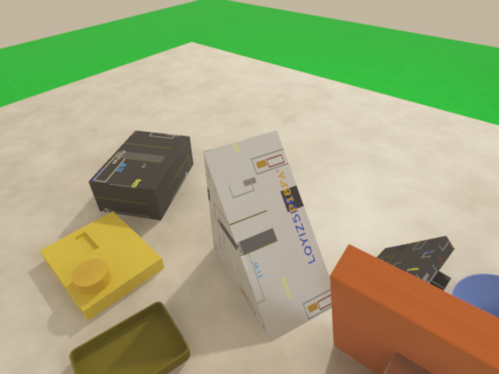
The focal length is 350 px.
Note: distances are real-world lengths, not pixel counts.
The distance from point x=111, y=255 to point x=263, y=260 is 18.7 cm.
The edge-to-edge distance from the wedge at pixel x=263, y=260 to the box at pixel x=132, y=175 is 9.1 cm.
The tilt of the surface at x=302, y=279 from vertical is 44°.
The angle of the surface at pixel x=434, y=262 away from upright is 50°.
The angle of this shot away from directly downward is 51°.
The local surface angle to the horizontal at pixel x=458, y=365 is 71°.
